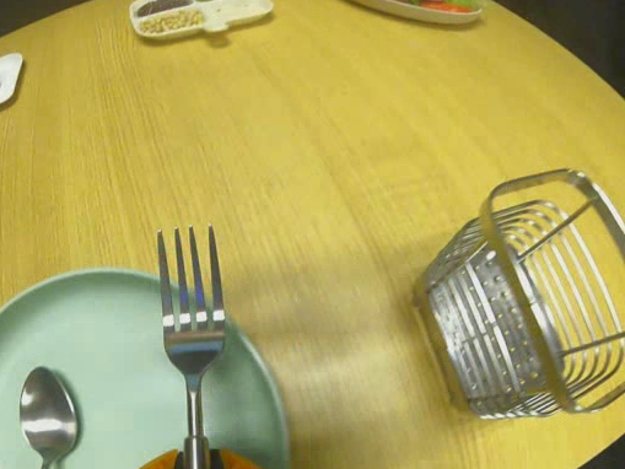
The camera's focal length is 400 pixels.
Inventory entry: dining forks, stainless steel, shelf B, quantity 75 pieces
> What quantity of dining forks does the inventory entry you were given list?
75 pieces
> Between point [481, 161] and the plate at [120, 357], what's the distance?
Roughly 11.6 inches in a straight line.
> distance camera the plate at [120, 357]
It's roughly 7.6 inches from the lens.
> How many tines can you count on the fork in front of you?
Four tines
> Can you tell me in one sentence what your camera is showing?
A wooden table with a pale green dish holding a spoon, a fork pointing away from me above the dish, a metal wire basket on the right, and some dishes of food at the far edge.
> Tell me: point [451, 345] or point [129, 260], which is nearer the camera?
Going with point [451, 345].
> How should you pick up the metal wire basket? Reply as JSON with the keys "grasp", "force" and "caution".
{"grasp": "pinch the flat metal band around its open rim", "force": "gentle but firm", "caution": "avoid bending the thin wires or snagging a finger between them"}
